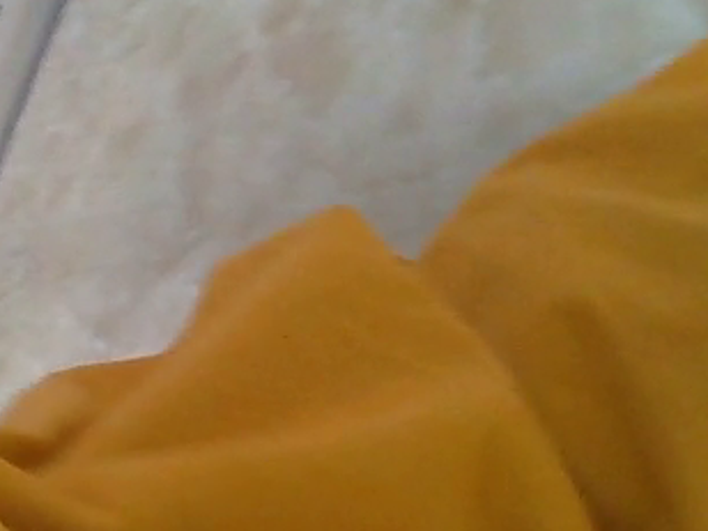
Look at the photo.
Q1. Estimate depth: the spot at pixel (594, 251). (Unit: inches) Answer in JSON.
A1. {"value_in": 9.1}

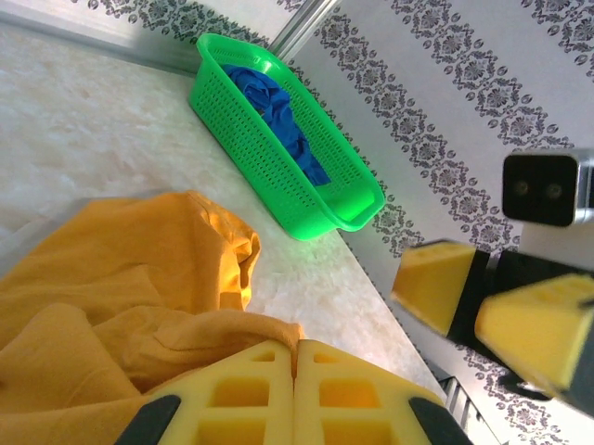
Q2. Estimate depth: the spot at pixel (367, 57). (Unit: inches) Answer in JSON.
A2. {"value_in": 27.0}

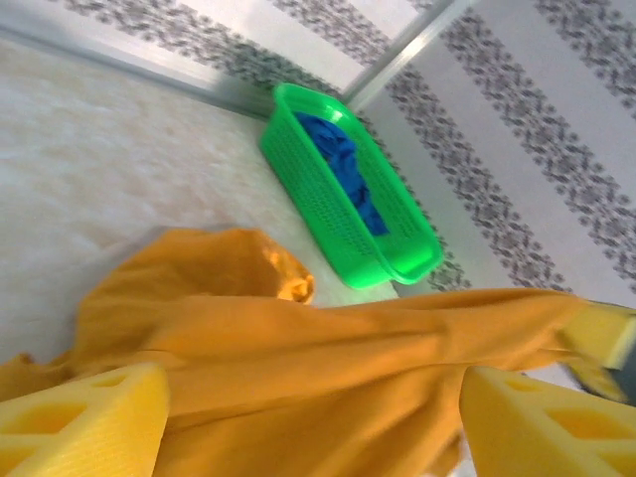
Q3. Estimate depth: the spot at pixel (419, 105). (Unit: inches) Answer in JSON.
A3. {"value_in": 30.0}

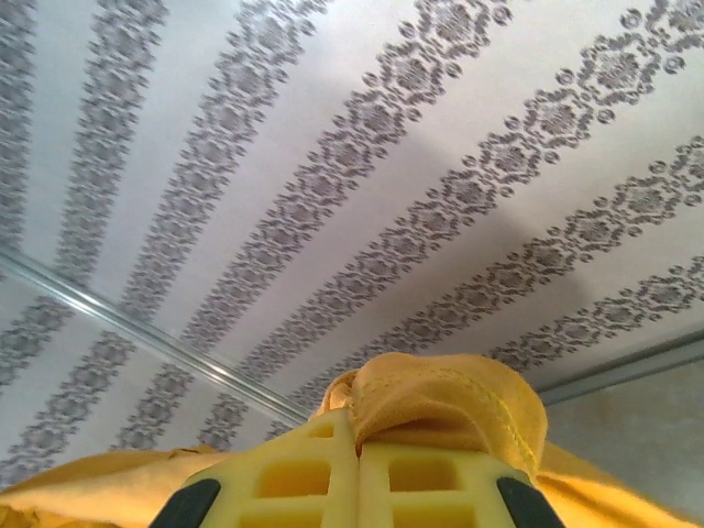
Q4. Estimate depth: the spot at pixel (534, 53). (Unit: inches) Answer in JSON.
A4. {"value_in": 14.8}

